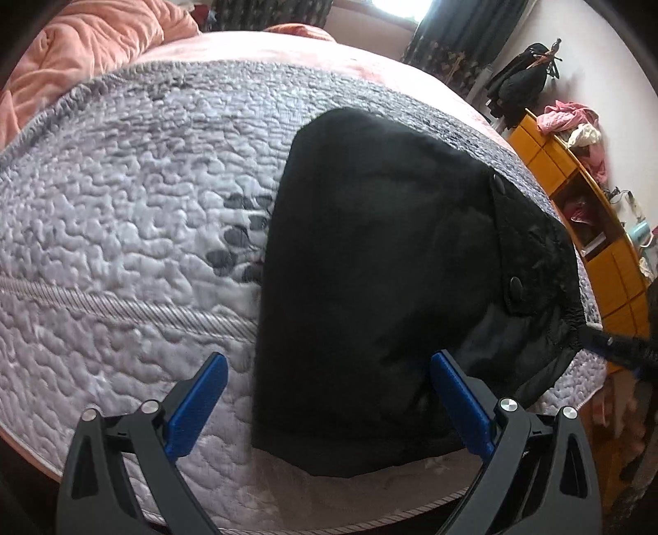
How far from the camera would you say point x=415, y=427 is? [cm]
10.5
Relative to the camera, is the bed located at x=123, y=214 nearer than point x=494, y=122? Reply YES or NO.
YES
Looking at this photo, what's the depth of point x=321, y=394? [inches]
4.3
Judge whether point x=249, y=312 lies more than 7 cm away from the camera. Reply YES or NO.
YES
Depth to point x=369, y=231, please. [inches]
5.2
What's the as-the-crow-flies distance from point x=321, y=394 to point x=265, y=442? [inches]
1.7
